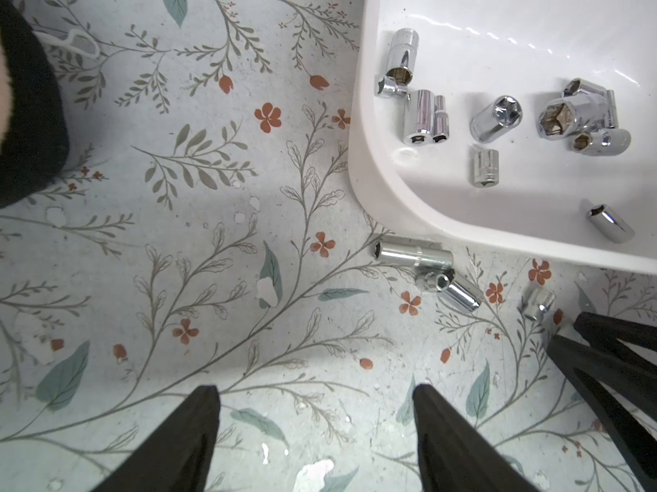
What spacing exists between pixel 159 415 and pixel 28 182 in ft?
0.385

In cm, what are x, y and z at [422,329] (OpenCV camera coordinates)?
(5.5, 4.6, 16.4)

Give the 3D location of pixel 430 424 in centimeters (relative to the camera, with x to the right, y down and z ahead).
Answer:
(2.9, 4.8, 8.1)

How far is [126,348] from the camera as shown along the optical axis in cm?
14.1

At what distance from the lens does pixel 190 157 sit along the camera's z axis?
15.5 cm

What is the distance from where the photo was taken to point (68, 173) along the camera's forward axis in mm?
144

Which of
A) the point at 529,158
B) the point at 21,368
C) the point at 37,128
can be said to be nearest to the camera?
the point at 37,128

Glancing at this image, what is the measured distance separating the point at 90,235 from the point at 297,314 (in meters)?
0.116

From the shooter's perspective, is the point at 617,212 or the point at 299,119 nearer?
the point at 299,119

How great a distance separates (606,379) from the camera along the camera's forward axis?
15.7cm

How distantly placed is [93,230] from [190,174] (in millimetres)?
57

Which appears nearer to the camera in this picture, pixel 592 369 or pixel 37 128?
pixel 37 128

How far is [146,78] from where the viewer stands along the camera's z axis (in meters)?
0.155

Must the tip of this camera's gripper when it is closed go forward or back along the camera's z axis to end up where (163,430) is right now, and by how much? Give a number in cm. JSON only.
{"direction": "back", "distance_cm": 3.8}

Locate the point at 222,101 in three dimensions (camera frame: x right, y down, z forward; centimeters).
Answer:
(-6.3, -8.0, 16.1)

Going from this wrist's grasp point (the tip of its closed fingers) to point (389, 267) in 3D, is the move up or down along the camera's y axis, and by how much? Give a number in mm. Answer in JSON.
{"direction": "up", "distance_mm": 37}

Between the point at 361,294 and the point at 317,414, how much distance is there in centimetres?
6.6

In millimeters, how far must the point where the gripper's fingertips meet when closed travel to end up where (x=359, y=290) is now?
73

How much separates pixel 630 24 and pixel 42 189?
1.186 ft

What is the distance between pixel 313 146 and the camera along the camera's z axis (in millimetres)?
167

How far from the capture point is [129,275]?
144 mm

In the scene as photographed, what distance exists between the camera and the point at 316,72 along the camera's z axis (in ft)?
0.564

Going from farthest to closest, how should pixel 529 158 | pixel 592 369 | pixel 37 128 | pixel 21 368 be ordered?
pixel 529 158, pixel 592 369, pixel 21 368, pixel 37 128

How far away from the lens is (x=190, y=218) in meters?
0.152

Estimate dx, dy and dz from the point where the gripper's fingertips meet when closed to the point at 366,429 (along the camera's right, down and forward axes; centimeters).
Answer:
(2.3, 4.6, 5.9)

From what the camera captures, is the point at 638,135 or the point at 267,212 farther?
the point at 638,135

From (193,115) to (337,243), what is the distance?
0.357 ft
